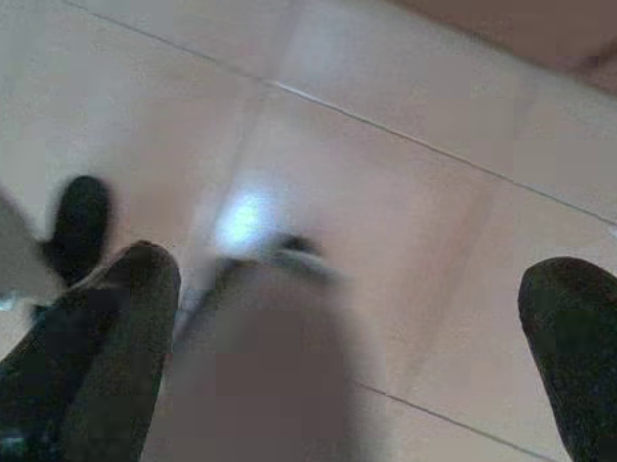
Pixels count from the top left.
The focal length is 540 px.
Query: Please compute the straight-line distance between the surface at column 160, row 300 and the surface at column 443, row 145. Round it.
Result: 0.61 m
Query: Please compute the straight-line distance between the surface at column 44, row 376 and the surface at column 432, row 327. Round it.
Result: 0.64 m
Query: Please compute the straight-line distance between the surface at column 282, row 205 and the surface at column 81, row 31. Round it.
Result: 0.32 m
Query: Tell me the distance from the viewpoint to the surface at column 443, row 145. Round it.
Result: 0.65 m
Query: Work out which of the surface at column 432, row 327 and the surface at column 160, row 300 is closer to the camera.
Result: the surface at column 160, row 300
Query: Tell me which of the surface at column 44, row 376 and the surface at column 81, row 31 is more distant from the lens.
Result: the surface at column 81, row 31
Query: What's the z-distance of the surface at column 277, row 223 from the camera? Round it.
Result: 0.65 m
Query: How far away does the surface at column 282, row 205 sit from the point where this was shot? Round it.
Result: 0.65 m
